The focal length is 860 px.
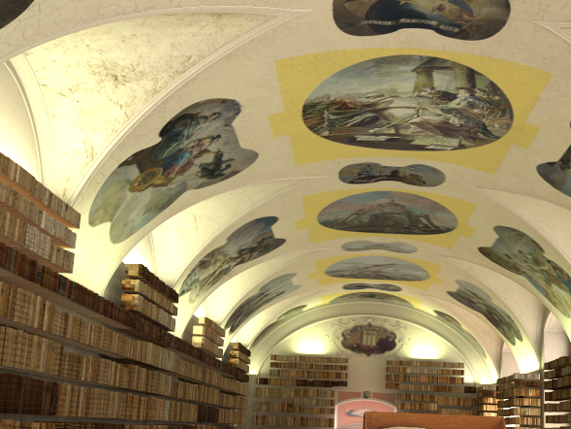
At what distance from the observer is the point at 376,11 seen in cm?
1194

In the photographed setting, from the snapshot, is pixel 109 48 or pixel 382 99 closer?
pixel 109 48

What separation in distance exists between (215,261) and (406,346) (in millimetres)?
17377

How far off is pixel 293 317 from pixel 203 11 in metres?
28.2

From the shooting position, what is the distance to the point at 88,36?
11.8m

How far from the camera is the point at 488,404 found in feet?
120

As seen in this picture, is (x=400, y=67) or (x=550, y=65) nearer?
(x=550, y=65)

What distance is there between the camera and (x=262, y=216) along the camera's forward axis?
2130cm

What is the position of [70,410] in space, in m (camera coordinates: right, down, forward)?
(-3.23, 2.95, 13.23)

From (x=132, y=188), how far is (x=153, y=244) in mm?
5987

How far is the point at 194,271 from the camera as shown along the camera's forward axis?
21.9 m

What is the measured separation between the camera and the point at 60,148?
13.4 meters

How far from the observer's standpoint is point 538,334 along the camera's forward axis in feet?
91.9

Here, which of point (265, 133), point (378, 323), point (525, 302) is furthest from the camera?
point (378, 323)

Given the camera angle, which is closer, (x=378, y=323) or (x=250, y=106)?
(x=250, y=106)

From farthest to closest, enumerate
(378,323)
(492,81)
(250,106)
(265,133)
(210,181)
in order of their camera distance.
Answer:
(378,323), (210,181), (265,133), (250,106), (492,81)

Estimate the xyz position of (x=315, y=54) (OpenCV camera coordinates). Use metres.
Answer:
(0.47, -2.42, 13.18)

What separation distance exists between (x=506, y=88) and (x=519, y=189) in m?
4.82

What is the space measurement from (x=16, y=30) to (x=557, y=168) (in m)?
10.4

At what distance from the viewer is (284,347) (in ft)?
125

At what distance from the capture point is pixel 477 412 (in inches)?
1451

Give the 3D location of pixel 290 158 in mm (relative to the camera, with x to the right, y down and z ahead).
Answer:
(110, -1140, 17744)

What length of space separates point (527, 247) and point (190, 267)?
850cm
